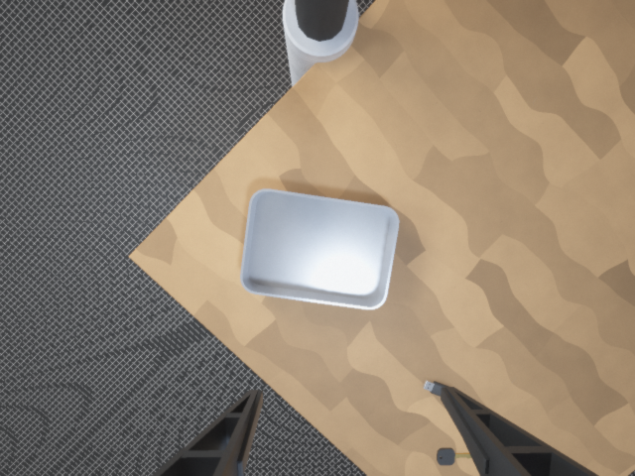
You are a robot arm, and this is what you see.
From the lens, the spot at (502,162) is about 40.7cm away.
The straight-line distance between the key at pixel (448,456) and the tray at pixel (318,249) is 35.5cm.
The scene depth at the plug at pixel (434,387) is 43.0cm.
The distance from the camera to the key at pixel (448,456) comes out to 44.6cm.
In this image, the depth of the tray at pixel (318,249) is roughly 41.0cm.
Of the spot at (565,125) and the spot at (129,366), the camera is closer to the spot at (565,125).
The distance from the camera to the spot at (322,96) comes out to 39.3cm.
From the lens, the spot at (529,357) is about 43.7cm away.
